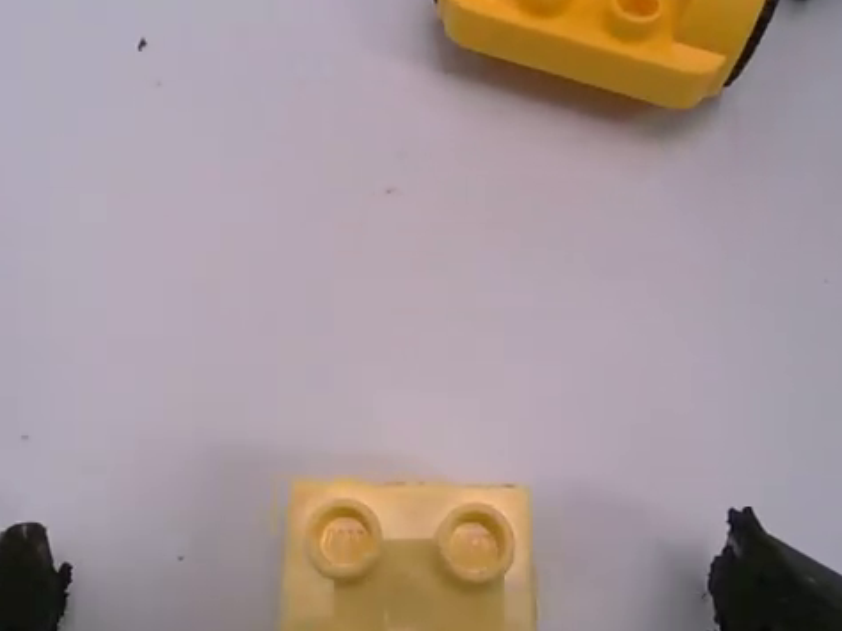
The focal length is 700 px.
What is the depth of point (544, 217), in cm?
13.2
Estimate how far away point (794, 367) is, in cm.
12.0
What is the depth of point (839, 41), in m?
0.149
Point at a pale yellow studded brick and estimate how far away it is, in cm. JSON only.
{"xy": [407, 628], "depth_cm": 8.5}
